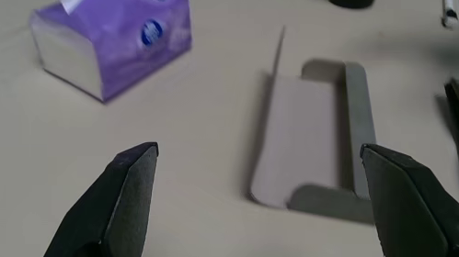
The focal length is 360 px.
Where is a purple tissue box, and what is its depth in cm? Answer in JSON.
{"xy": [127, 29], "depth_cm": 30.6}
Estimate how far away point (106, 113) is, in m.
0.308
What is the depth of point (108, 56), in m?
0.294
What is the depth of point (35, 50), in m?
0.382
